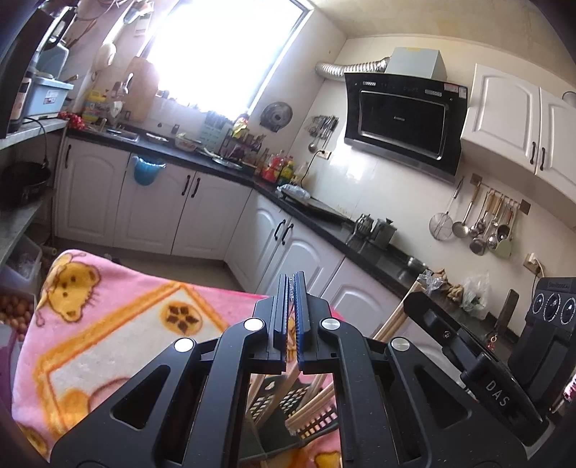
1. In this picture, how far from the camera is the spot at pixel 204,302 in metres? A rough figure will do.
0.47 metres
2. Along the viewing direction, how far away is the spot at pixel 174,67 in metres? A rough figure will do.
1.21 metres
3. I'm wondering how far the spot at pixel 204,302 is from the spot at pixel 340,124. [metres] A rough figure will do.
1.78 metres
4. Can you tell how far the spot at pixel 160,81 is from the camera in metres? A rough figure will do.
1.20 metres
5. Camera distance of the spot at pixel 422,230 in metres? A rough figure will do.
1.15 metres
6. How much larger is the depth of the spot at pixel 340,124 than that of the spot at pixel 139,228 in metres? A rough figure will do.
0.62 metres
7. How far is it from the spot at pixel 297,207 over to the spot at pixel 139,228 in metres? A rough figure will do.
0.94 metres
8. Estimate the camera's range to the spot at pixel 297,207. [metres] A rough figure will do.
1.16 metres
